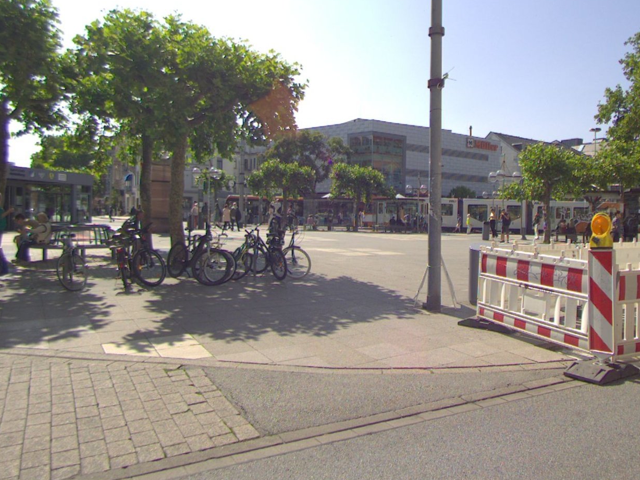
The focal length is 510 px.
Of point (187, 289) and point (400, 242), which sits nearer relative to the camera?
point (187, 289)

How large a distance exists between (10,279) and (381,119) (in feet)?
226

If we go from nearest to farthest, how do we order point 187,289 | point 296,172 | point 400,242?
point 187,289 < point 400,242 < point 296,172

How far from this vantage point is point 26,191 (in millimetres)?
29626

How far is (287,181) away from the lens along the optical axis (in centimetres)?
4341

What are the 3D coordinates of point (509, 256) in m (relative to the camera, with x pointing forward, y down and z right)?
(6.63, 0.21, 2.51)

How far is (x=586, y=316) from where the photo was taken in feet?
17.7

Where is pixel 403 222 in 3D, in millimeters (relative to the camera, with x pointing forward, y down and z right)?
(42087, -1425, 6999)

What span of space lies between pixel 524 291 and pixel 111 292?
22.1 feet

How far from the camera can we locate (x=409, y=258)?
14.8 meters

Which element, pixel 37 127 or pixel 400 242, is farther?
pixel 400 242

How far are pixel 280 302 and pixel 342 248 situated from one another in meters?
9.23

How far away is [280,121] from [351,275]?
4081mm

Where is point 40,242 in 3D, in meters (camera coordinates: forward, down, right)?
(12.66, 0.03, -6.52)

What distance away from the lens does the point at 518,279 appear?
6.40 metres

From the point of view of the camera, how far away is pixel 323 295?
8810mm

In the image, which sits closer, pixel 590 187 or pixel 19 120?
pixel 19 120

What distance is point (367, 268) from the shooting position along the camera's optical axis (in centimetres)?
1251

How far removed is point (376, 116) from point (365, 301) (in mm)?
68863

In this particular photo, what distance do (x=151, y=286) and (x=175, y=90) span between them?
3.79 metres

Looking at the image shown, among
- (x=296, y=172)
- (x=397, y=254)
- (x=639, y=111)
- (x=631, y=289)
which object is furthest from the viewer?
(x=296, y=172)

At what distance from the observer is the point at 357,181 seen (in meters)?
41.0

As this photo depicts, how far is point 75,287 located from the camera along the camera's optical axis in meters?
9.54
